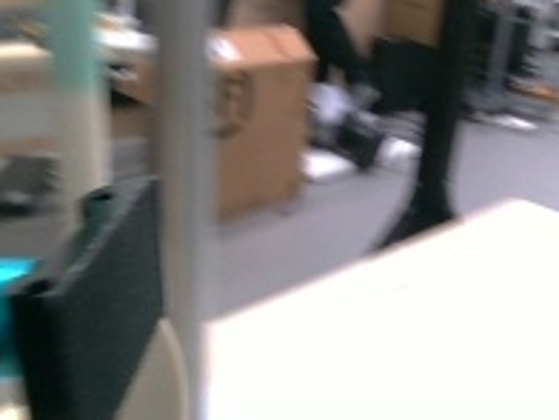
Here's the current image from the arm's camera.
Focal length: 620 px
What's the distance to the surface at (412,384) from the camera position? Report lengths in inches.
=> Looks like 19.0 inches.
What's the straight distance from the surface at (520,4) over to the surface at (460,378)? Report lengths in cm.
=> They're about 424.3 centimeters apart.
